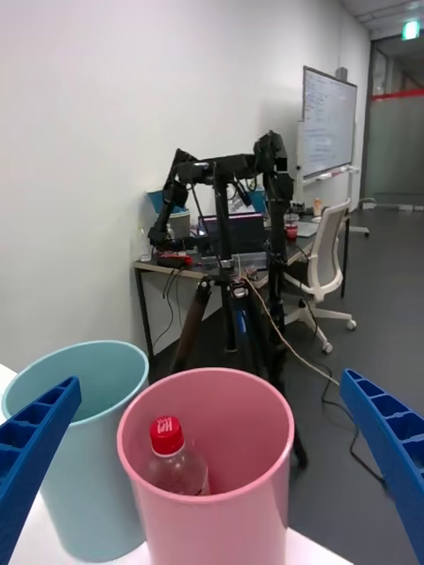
range delta the surface at <112, 210> minus the PET bottle near <175, 462> (m): 1.5
the surface at <274, 395> depth from viewpoint (m): 0.4
the surface at <46, 28> depth value (m): 1.4
which nearer the surface at <170, 64> or the surface at <49, 220>: surface at <49, 220>
range the surface at <405, 279> to the PET bottle near <175, 462> (m): 3.4
the surface at <299, 98> depth from viewpoint (m): 3.5
